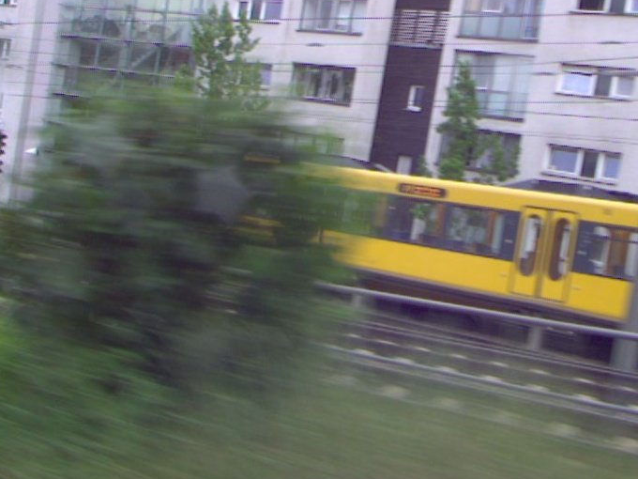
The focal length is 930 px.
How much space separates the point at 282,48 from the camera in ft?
128

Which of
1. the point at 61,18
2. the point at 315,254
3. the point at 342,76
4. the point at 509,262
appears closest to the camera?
the point at 315,254

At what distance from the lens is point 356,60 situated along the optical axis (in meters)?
36.8

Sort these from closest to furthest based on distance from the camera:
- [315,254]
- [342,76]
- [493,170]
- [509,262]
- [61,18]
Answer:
[315,254], [509,262], [493,170], [342,76], [61,18]

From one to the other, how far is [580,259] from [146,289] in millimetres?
18254

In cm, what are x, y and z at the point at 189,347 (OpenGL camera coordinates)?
(-52, -43, -390)

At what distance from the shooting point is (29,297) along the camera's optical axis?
438 centimetres

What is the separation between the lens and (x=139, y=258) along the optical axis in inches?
160

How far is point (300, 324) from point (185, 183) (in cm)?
81

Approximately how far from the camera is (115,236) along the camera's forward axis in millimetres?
4121

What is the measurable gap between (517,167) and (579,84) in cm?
362

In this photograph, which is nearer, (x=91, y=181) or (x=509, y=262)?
(x=91, y=181)

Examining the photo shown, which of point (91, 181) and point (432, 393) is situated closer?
point (432, 393)

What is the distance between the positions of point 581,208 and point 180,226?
59.9ft

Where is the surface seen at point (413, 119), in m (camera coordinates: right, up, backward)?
(3.76, 4.53, -36.35)

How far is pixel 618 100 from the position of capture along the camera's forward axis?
30097mm

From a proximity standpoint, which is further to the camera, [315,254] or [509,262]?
[509,262]

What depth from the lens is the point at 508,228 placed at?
867 inches

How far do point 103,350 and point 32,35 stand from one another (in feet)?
158

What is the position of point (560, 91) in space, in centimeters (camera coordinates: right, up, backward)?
(838, 494, -3153)

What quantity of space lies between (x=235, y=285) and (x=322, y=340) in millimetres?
712

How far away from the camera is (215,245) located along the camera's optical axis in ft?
13.5

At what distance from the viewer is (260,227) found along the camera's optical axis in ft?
14.7
